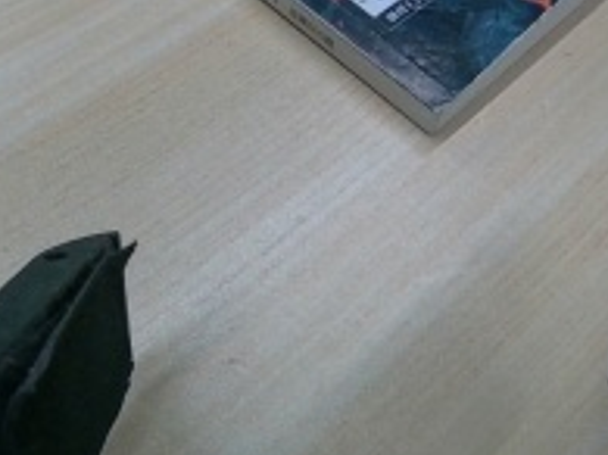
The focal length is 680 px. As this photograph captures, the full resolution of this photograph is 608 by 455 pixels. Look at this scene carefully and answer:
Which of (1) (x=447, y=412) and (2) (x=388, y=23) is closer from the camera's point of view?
(1) (x=447, y=412)

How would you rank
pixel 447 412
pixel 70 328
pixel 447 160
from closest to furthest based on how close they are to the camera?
pixel 70 328 < pixel 447 412 < pixel 447 160

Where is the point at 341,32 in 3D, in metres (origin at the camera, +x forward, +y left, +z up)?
(0.143, -0.008, 0.041)

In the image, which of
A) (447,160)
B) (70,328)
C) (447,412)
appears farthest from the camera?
(447,160)

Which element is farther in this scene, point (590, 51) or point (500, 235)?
point (590, 51)

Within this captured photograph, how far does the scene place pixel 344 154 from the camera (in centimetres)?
13.9

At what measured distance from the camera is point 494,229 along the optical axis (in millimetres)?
133

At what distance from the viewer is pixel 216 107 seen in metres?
0.142

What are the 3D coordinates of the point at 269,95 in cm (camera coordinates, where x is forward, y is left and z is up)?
(14.4, 0.7, 2.8)

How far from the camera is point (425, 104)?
0.451 ft

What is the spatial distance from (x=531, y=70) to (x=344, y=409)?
0.088m

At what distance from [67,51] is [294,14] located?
5.0 centimetres

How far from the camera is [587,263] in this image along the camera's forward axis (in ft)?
0.430

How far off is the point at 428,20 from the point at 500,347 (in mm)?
71

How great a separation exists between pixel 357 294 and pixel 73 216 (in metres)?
0.055

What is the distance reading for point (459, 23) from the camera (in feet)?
0.477

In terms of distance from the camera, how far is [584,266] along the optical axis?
13.1 centimetres

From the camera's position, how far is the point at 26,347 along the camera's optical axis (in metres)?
0.068

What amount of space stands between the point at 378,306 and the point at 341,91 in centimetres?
4.9

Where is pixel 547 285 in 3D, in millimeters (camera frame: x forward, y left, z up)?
(128, -47, -11)

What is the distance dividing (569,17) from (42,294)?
0.131m

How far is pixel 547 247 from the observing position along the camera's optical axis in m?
0.132

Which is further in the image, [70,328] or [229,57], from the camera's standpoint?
[229,57]
